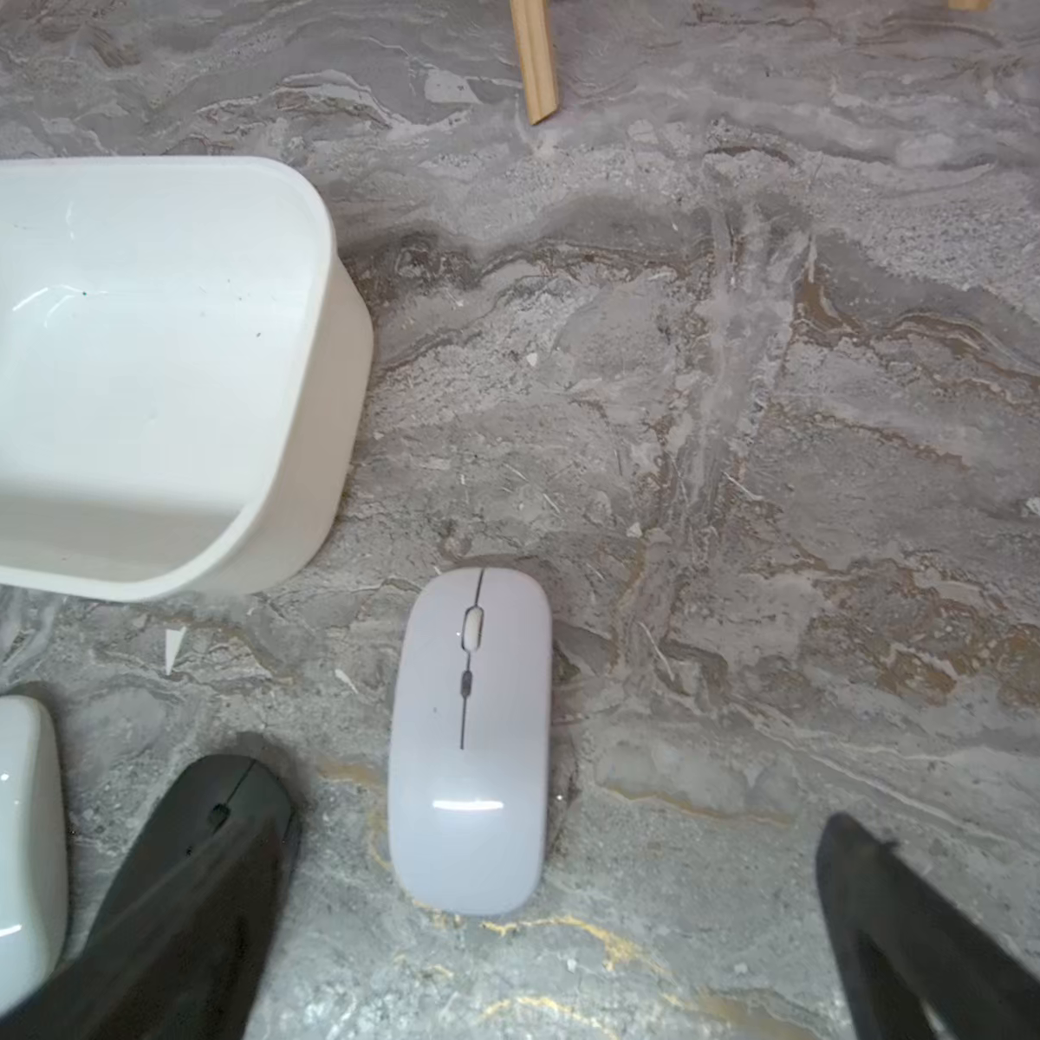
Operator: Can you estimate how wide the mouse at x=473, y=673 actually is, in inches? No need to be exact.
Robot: The physical width of the mouse at x=473, y=673 comes out to 2 inches.
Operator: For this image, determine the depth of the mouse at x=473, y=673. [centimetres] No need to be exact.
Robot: The depth of the mouse at x=473, y=673 is 21 centimetres.
